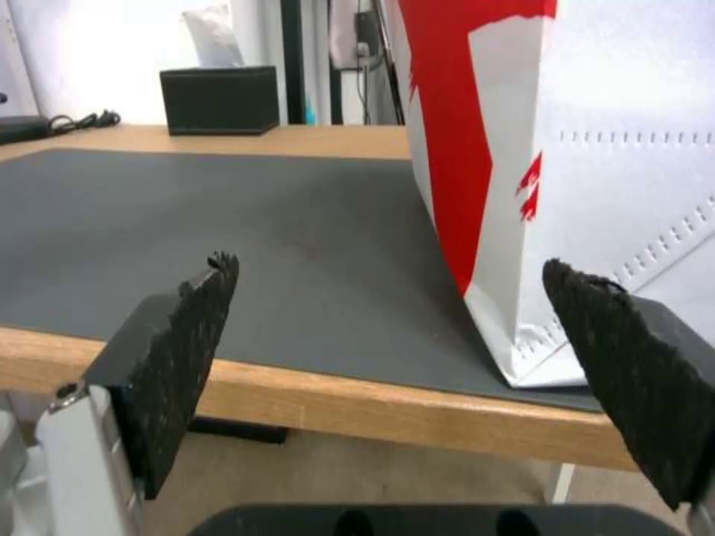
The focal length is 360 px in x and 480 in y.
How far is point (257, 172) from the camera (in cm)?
52.2
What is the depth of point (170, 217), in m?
0.40
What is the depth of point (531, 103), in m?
0.16
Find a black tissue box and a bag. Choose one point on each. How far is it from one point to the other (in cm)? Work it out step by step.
Black tissue box: pixel (207, 101), depth ≈ 71.2 cm
Bag: pixel (562, 116), depth ≈ 15.9 cm
Gap across the image ≈ 43.9 cm
Depth gap = 71.2 − 15.9 = 55.3 cm
Total distance = √(gap across the image² + depth gap²) = √(43.9² + 55.3²) = 70.6 cm
